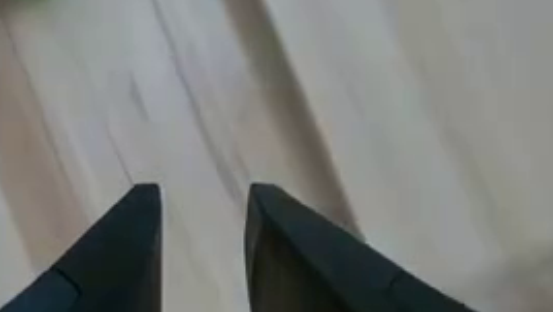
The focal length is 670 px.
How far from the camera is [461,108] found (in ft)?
1.145

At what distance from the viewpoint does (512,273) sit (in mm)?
405

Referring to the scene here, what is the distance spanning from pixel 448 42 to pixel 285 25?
0.081 metres

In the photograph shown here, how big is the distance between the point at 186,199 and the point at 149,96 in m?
0.060

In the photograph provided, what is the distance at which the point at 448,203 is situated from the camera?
0.346m

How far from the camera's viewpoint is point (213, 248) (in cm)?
36.6

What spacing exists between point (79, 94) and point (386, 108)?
15.9 centimetres

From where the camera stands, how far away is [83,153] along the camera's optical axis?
35.1 centimetres

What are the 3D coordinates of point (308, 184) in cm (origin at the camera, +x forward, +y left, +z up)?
(37.9, -1.5, -1.5)

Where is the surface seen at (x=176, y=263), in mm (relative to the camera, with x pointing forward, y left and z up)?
(362, 55, -58)

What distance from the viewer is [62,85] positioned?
0.349 meters

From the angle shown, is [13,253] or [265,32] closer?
[13,253]

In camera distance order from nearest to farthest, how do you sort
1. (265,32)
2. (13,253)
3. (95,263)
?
1. (95,263)
2. (13,253)
3. (265,32)

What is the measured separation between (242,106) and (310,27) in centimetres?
6.3

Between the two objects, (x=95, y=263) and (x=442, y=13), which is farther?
(x=442, y=13)

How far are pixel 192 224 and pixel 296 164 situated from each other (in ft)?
0.215

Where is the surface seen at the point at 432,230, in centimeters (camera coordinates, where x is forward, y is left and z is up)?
(34.4, -7.2, -3.5)

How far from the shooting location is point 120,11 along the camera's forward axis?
357 mm

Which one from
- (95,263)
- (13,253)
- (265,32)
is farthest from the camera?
(265,32)

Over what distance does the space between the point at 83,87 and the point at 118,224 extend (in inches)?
11.09

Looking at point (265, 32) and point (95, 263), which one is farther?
point (265, 32)

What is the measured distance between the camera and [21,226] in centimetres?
34.3

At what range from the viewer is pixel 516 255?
13.89 inches
